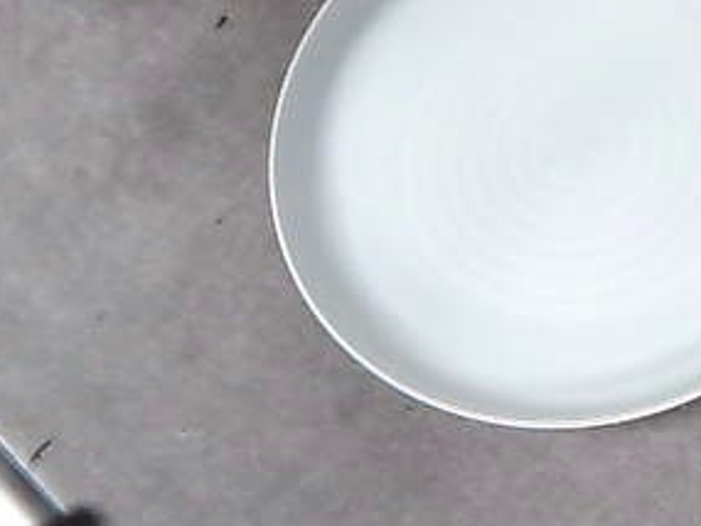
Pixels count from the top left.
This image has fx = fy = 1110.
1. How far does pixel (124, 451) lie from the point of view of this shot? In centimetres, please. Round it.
About 35 cm from the camera.
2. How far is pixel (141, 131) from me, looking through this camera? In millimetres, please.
The depth is 396 mm.
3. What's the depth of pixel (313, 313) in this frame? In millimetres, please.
Roughly 348 mm from the viewpoint.
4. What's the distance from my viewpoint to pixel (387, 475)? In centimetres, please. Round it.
Close to 32 cm.
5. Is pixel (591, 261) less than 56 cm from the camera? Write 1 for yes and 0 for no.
1
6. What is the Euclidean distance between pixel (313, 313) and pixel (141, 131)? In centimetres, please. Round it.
Approximately 10 cm.
